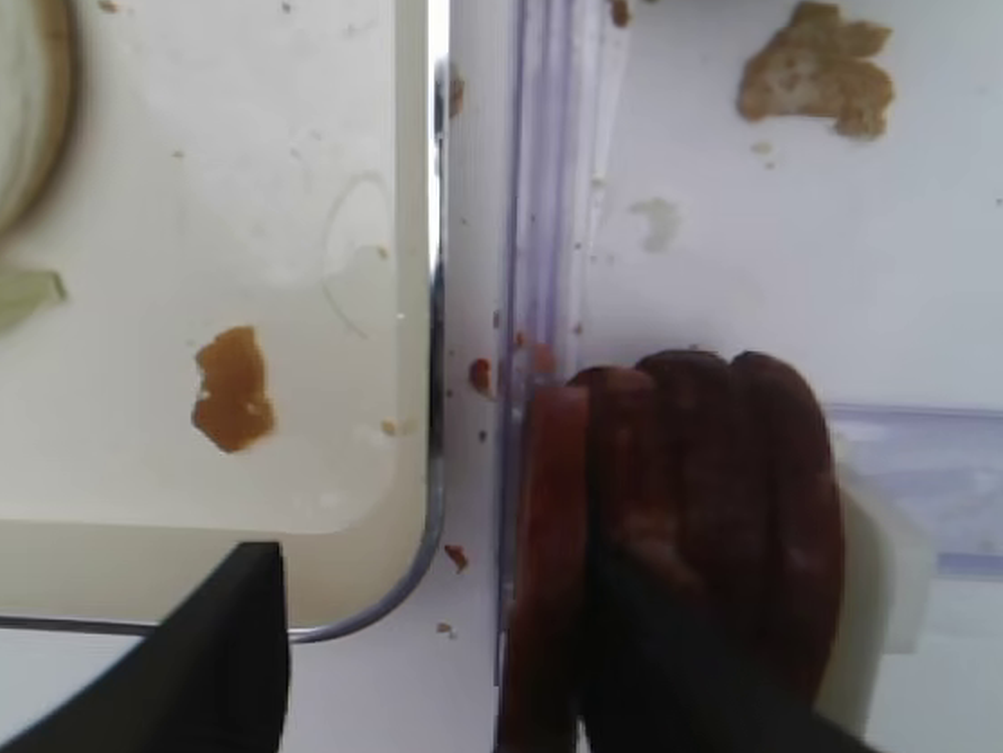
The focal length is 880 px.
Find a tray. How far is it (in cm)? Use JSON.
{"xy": [307, 236], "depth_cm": 16.9}
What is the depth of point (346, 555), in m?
0.18
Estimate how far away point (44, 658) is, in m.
0.20
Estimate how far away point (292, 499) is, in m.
0.18
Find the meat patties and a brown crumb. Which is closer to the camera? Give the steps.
Meat patties: at (719, 526), depth ≈ 12.2 cm
Brown crumb: at (234, 390), depth ≈ 17.8 cm
Depths: 12.2 < 17.8
Closer: meat patties
